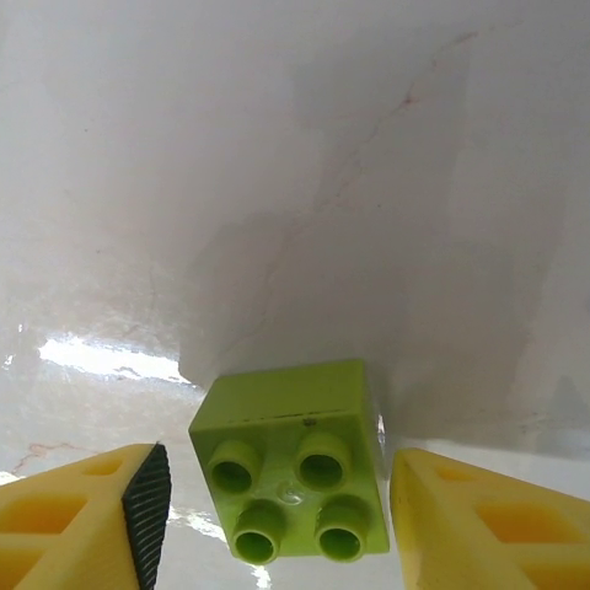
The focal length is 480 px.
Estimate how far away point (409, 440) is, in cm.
10.3
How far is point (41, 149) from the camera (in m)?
0.093
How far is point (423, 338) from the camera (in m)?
0.093
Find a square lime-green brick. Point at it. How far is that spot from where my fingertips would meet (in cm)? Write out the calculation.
Where the fingertips would meet: pixel (278, 467), depth ≈ 9.4 cm
Square lime-green brick: pixel (287, 445), depth ≈ 8.4 cm
Forward = object depth - fingertip depth = 8.4 - 9.4 = -1.0 cm
Right of the fingertips ≈ 0.1 cm
Down from the fingertips ≈ -0.7 cm
Straight-line distance = sqrt(forward^2 + right^2 + down^2) = sqrt((-1.0)^2 + 0.1^2 + (-0.7)^2) = 1.2 cm
